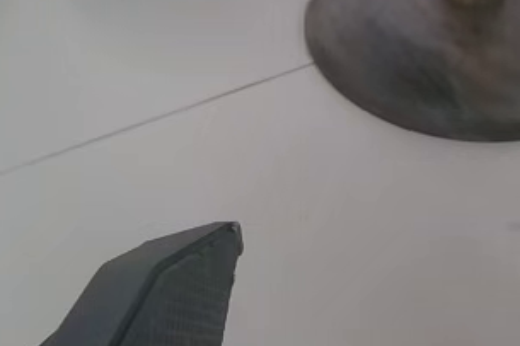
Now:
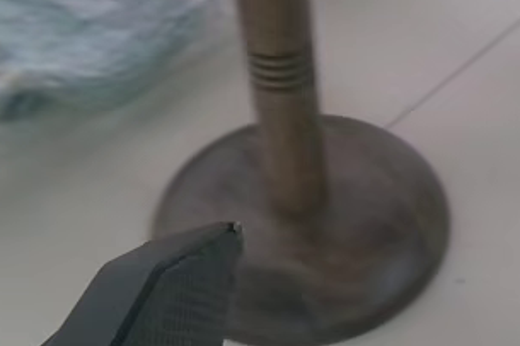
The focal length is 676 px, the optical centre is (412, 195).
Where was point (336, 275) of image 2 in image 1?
[493, 74]
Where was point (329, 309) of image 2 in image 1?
[477, 104]
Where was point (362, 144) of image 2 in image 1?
out of view
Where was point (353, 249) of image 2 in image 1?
[518, 55]
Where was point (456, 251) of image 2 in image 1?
out of view
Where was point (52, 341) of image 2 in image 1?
on the gripper
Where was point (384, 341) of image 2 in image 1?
out of view
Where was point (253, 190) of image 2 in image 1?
out of view
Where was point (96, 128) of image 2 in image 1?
out of view
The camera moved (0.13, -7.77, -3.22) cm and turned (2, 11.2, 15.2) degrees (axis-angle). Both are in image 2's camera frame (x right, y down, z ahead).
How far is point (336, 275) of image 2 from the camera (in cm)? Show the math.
Match in image 1: (493, 74)
Lens distortion: small
Corrected for the turn = (493, 74) rotated by (-2, -11.2, -15.2) degrees = (331, 99)
Parallax in y = 99 − 275 = -176 px
Pixels from centre = 99 − 195 = -96 px
Depth = (focal length × move down − pixels from centre × move ahead) ÷ parallax = (676 × (-7.77) − (-96) × (-3.22)) ÷ (-176) = (-5252.52 − 309.12) ÷ (-176) = -5561.64 ÷ (-176) = 31.6 cm
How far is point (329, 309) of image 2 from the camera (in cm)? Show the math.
Match in image 1: (477, 104)
Lens distortion: small
Corrected for the turn = (477, 104) rotated by (-2, -11.2, -15.2) degrees = (323, 131)
Parallax in y = 131 − 309 = -178 px
Pixels from centre = 131 − 195 = -64 px
Depth = (focal length × move down − pixels from centre × move ahead) ÷ parallax = (676 × (-7.77) − (-64) × (-3.22)) ÷ (-178) = (-5252.52 − 206.08) ÷ (-178) = -5458.6 ÷ (-178) = 30.7 cm
